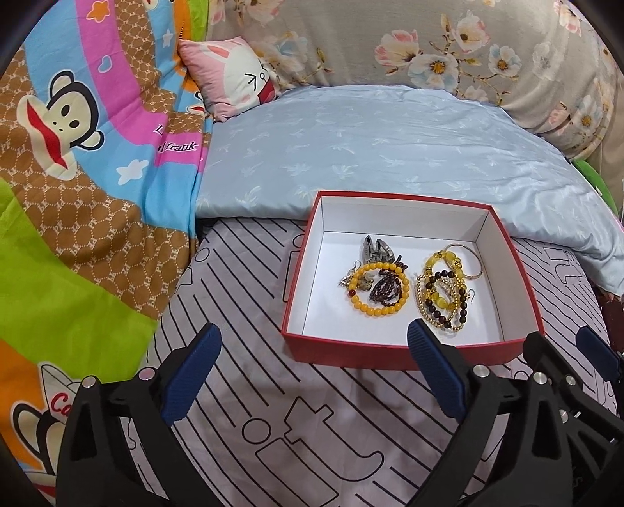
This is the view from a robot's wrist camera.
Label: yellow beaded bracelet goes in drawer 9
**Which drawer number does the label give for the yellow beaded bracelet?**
Drawer 9

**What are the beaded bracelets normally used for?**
Wearing on the wrist

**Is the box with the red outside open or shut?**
Open

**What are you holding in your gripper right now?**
Nothing

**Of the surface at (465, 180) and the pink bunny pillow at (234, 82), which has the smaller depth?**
The surface at (465, 180) sits closer.

